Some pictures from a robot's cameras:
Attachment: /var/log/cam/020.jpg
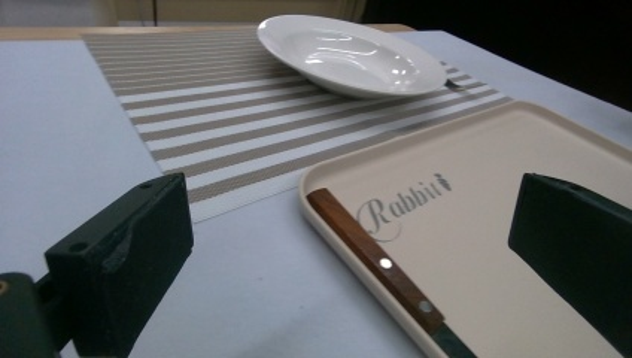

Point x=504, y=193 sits 26.1 cm from the camera.
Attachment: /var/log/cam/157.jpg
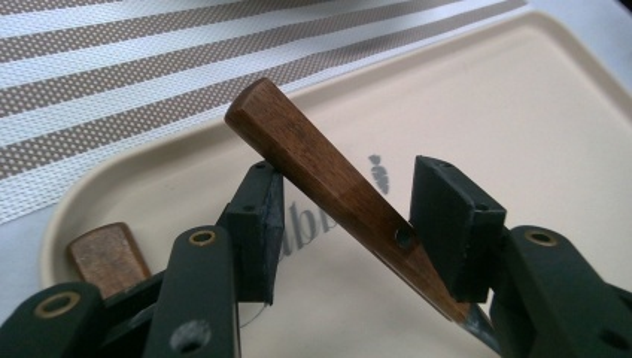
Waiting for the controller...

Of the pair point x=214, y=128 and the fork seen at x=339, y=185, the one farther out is point x=214, y=128.
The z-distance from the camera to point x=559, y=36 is 27.6 cm.
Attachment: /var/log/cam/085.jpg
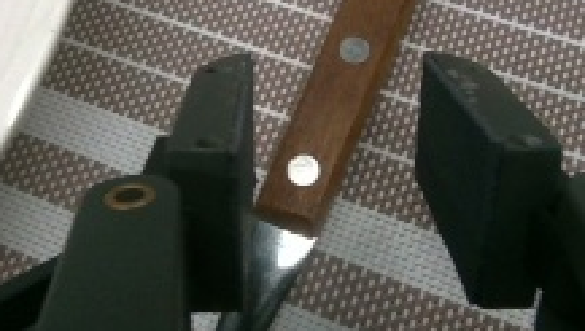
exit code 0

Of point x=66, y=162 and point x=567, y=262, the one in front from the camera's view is point x=567, y=262.
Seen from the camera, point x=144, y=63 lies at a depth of 13.1 cm.
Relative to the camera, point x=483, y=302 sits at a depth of 8.2 cm.
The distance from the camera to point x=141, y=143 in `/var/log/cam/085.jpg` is 12.6 cm.
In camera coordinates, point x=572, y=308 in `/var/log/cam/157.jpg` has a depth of 5.1 cm.
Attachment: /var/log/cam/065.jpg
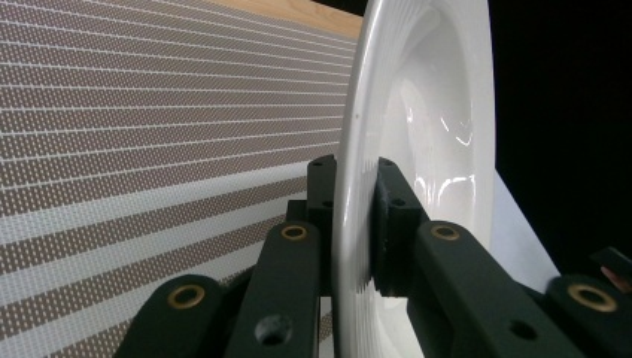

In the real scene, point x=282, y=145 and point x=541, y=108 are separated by 98.7 cm, point to point.
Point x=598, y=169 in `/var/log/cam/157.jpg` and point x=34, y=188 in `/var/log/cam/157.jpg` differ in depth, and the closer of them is point x=34, y=188 in `/var/log/cam/157.jpg`.
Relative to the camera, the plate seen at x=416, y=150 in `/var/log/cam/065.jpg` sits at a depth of 19.2 cm.
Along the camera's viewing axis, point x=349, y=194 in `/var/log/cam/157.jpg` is 9.0 cm out.
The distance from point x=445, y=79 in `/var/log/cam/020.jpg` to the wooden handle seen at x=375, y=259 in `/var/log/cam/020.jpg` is 25.3 cm.
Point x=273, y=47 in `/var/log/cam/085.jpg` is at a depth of 13.1 cm.
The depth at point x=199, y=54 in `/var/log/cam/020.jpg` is 35.3 cm.
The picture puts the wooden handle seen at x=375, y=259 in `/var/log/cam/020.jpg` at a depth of 16.8 cm.
